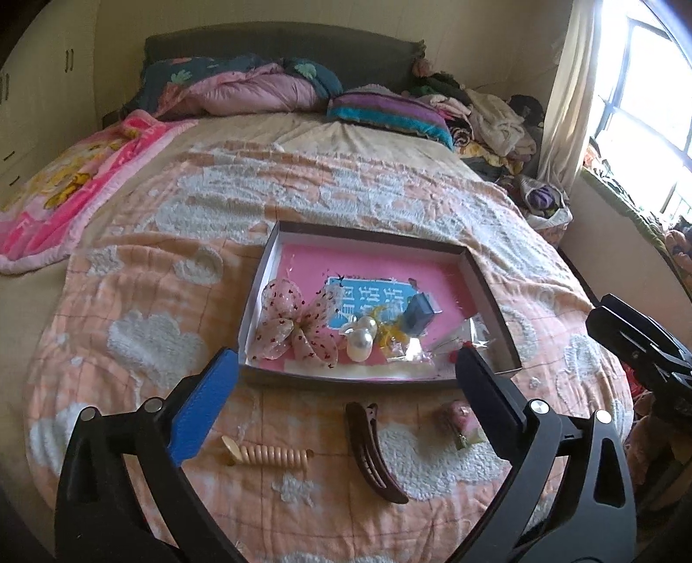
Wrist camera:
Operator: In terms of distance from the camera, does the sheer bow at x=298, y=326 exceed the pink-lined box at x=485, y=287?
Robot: no
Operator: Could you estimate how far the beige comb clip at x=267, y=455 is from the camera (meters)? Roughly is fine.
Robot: 0.18 meters
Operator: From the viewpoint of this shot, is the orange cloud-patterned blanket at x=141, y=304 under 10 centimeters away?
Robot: no
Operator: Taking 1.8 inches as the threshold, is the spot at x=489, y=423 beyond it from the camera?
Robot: yes
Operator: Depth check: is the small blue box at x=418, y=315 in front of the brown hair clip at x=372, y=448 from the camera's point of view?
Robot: no
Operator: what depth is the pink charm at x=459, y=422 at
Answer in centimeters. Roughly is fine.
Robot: 22 centimeters
